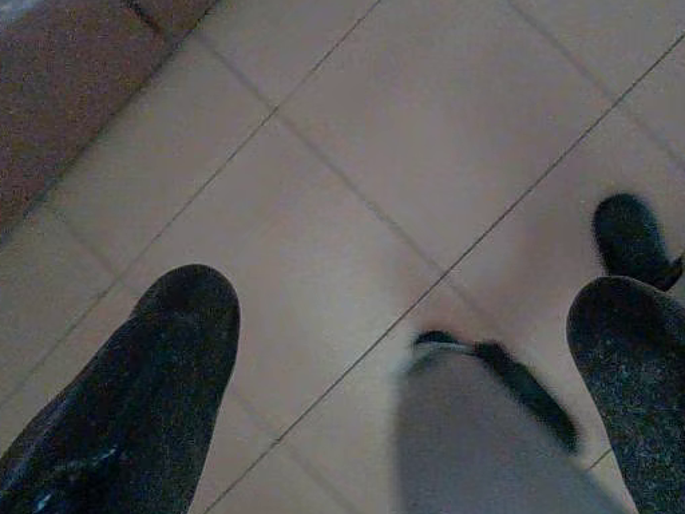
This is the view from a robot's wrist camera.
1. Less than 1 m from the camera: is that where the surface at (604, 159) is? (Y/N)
Y
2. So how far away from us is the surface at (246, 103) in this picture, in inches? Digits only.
26
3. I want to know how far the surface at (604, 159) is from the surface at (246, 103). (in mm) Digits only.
432
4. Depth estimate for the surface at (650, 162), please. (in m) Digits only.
0.61
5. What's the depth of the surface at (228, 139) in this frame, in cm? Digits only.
68
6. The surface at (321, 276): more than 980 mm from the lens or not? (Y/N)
N
